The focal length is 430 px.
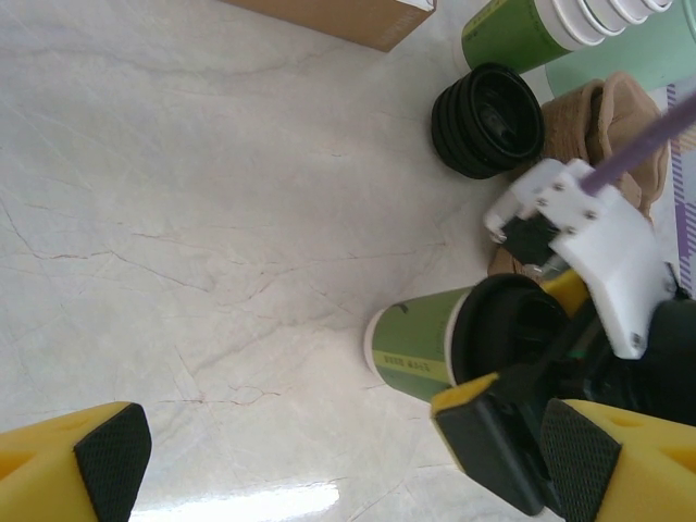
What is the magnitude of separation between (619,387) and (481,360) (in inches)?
2.55

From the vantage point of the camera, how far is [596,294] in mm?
159

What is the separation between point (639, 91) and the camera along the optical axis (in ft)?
1.234

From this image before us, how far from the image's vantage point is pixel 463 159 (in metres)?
0.361

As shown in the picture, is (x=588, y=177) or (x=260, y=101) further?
(x=260, y=101)

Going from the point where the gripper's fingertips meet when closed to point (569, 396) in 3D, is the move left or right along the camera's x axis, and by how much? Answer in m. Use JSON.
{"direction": "right", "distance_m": 0.082}

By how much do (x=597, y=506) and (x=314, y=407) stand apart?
239 mm

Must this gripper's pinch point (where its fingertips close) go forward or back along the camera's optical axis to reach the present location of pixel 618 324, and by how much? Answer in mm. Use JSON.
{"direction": "forward", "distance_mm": 64}

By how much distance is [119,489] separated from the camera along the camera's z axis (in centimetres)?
8.1

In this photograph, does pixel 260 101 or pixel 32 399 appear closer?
pixel 32 399

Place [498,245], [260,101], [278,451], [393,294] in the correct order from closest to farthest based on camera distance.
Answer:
[278,451]
[260,101]
[393,294]
[498,245]

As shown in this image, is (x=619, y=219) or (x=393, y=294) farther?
(x=393, y=294)

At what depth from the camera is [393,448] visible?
0.328 meters

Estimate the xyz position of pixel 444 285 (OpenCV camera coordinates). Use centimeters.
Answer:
(9.0, 2.0, 37.4)

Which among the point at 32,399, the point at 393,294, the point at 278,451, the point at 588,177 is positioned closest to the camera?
the point at 588,177

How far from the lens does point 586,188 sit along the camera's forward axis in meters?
0.165

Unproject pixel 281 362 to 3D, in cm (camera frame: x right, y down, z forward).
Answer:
(-4.1, 6.8, 28.8)

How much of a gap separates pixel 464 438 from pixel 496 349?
0.047m

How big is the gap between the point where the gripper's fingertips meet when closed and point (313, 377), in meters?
0.213

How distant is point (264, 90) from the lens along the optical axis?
0.304m

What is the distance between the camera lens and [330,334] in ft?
1.017

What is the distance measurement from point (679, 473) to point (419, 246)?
1.009ft

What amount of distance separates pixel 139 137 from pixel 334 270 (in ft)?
0.509

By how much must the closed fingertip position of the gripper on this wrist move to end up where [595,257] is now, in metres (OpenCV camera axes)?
(0.094, -0.037, 0.066)

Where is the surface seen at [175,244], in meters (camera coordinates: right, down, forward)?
(-0.102, -0.011, 0.261)

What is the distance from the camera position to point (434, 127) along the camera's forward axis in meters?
0.370

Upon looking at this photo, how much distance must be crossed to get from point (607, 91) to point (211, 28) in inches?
12.42
